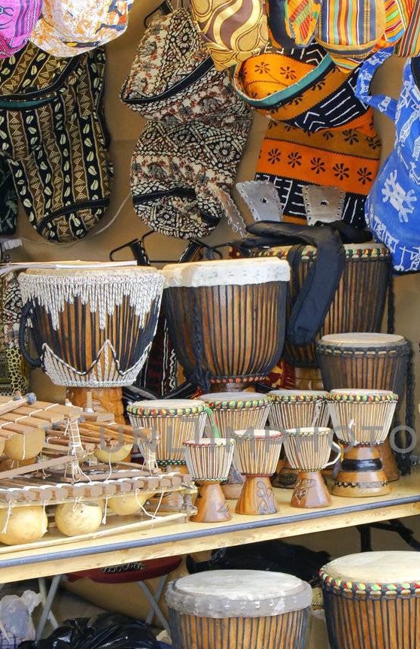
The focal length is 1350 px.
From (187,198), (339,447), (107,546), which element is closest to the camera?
(107,546)

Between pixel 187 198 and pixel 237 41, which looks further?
pixel 187 198

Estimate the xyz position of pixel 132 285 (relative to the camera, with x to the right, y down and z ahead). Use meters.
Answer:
(-0.24, -0.12, 4.29)

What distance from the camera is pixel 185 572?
5365 millimetres

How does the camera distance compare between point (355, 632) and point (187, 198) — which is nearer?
point (355, 632)

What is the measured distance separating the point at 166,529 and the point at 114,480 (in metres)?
0.24

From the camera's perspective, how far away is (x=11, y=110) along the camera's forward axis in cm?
595

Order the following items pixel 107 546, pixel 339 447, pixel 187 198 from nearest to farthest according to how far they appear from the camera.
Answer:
1. pixel 107 546
2. pixel 339 447
3. pixel 187 198

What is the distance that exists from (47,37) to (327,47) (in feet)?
2.60

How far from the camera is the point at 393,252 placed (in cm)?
465

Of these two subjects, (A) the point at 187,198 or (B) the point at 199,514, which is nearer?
(B) the point at 199,514

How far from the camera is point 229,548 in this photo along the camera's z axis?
481 centimetres

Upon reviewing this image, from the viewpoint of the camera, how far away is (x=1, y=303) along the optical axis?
20.4 feet

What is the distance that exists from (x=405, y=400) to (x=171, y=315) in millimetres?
881

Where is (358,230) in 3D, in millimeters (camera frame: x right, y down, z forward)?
(530, -335, 4853)

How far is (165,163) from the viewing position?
540cm

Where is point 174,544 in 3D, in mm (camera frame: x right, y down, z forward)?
(-100, 611, 3744)

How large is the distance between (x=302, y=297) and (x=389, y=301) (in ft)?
1.26

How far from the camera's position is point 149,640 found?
4311 mm

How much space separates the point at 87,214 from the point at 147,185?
551 mm

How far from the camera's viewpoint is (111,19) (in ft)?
11.8

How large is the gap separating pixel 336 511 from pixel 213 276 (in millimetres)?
864

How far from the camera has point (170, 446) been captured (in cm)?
403
